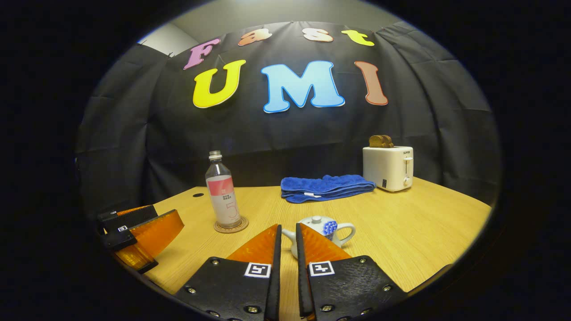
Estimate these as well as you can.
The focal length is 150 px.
the depth at the small white teapot at (323, 228), in centimeters? A rough figure will do. Spell it out.
seventeen centimetres

the depth at the white toaster at (387, 169), in centimeters? A rough figure will do. Spell it out.
forty centimetres

the depth at the bottle at (222, 192), in centimeters? A rough figure will do. Spell it out.
twenty-seven centimetres

the depth at pixel (321, 266), in centimeters? A rough figure will do. Spell it out.
six centimetres

the depth at the folded blue towel at (325, 187), in centimeters? A rough figure will do. Spell it out.
forty-eight centimetres

the depth at pixel (362, 136), in centimeters? A rough figure will do. Spell it out.
sixty centimetres

Give me the depth of pixel (227, 240). Report lengths in centimeters. A rough figure will do. Spell it out.
twenty-three centimetres

How far is the bottle at (222, 192) to the white toaster at (387, 169), in centimeters? A rough figure will do. Spell it out.
forty-nine centimetres

